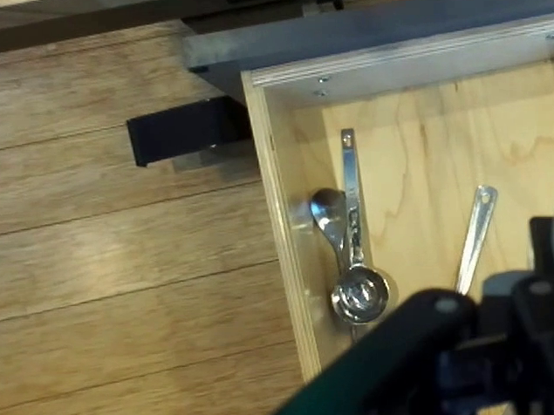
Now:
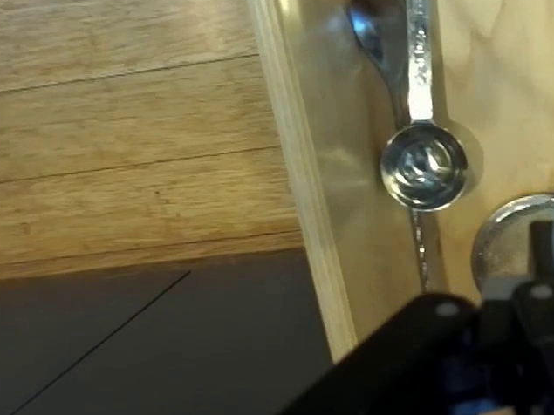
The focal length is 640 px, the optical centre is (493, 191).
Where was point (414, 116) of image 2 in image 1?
[353, 263]
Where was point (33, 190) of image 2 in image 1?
out of view
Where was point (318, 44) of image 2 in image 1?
[294, 222]
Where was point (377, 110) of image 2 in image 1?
[327, 266]
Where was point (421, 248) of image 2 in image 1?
hidden
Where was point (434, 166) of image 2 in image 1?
[366, 297]
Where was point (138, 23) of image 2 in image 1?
[79, 261]
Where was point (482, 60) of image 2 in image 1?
[392, 229]
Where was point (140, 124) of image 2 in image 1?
[69, 353]
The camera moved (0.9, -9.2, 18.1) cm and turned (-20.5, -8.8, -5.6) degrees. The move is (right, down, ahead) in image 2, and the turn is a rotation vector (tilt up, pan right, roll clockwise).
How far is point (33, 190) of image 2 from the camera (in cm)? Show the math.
Match in image 1: out of view, so can't triangulate
Estimated depth: about 100.4 cm
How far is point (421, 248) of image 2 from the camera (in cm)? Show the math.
Match in image 1: hidden, so can't triangulate
Estimated depth: about 33.9 cm
